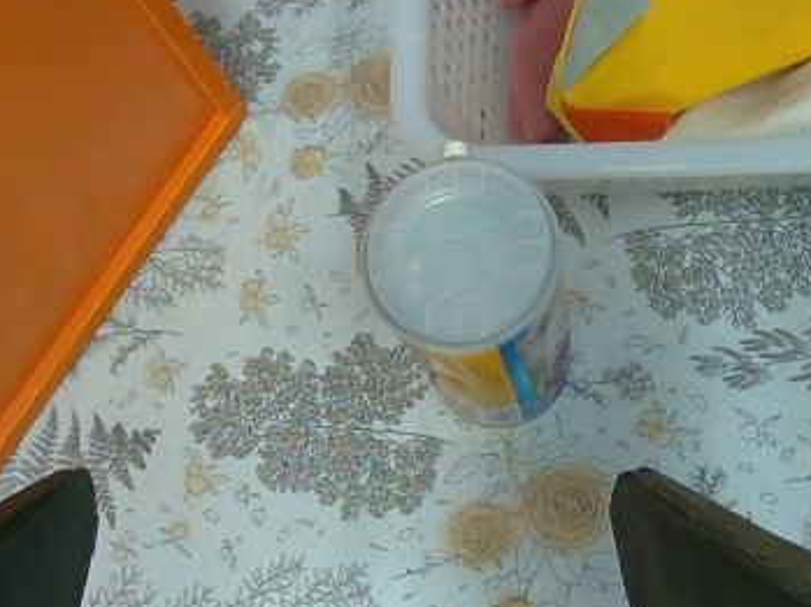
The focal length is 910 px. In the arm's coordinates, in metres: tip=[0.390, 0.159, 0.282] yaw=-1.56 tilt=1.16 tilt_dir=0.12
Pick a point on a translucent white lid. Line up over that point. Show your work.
Translucent white lid: pixel (461, 240)
Where the gripper would land: (514, 578)
Gap right in the image ~ 0.001 m
Gap up in the image ~ 0.099 m
Image right, in the arm's axes = (cos(yaw), sin(yaw)) = (cos(-1.56), sin(-1.56)) = (0.011, -1.000)
Image up, in the arm's axes = (-sin(yaw), cos(yaw)) = (1.000, 0.011)
Move = gap right * image right + gap up * image up = 0.001 * (0.011, -1.000) + 0.099 * (1.000, 0.011) = (0.099, 0.000) m
New position = tip + move = (0.390, 0.159) + (0.099, 0.000) = (0.489, 0.159) m
Distance to move = sqrt(0.099**2 + 0.000**2) = 0.099 m
Lined up to begin with (within 0.02 m)? 0.099 >= 0.02, so no
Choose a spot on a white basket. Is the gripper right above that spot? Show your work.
White basket: pixel (451, 26)
Where the gripper would land: (514, 578)
Gap right in the image ~ -0.009 m
Gap up in the image ~ 0.226 m
Image right, in the arm's axes = (cos(yaw), sin(yaw)) = (cos(-1.56), sin(-1.56)) = (0.011, -1.000)
Image up, in the arm's axes = (-sin(yaw), cos(yaw)) = (1.000, 0.011)
Move = gap right * image right + gap up * image up = -0.009 * (0.011, -1.000) + 0.226 * (1.000, 0.011) = (0.226, 0.011) m
New position = tip + move = (0.390, 0.159) + (0.226, 0.011) = (0.616, 0.170) m
Distance to move = sqrt(0.226**2 + 0.011**2) = 0.226 m
Lined up (within 0.02 m)? 0.226 >= 0.02, so no
